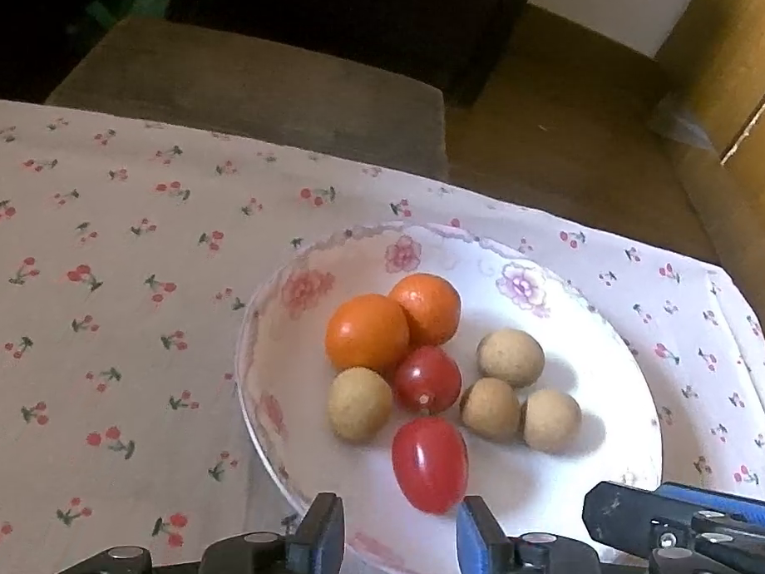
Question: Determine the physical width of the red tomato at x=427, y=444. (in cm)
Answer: It measures about 2.7cm.

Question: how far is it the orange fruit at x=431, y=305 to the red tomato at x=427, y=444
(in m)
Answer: I get 0.069m.

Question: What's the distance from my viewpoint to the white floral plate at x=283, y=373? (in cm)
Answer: I'd say 24.4cm.

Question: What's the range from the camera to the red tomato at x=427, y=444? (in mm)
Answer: Depth: 225mm.

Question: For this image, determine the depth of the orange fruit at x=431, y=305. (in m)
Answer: About 0.268m from the camera.

